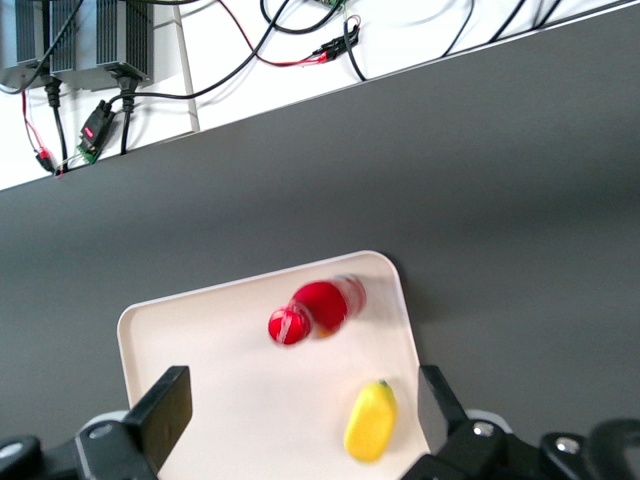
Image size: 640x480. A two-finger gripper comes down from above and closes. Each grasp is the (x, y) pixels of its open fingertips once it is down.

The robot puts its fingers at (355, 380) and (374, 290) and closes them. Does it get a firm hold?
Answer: No

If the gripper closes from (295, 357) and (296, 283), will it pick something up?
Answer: Yes

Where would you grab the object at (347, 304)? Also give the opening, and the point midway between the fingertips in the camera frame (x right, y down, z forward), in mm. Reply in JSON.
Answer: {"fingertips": [[305, 282], [313, 356]], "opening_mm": 65, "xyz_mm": [-13, 69, 337]}

